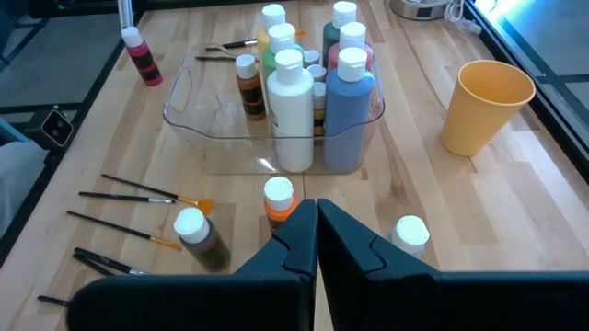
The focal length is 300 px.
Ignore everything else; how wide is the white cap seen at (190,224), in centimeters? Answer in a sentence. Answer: A grasp on the white cap seen at (190,224) requires a jaw opening of about 3.2cm.
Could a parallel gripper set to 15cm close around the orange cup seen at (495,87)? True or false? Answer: True
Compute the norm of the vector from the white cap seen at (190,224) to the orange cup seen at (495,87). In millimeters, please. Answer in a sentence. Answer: The segment joining the white cap seen at (190,224) and the orange cup seen at (495,87) has a length of 395mm.
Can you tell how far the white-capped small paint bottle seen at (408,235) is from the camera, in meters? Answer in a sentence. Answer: Relative to the camera, the white-capped small paint bottle seen at (408,235) sits at a depth of 0.244m.
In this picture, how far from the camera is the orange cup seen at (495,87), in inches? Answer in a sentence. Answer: The camera sees the orange cup seen at (495,87) at a depth of 14.7in.
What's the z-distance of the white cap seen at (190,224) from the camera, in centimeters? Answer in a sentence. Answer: The white cap seen at (190,224) has a depth from the camera of 26.1cm.
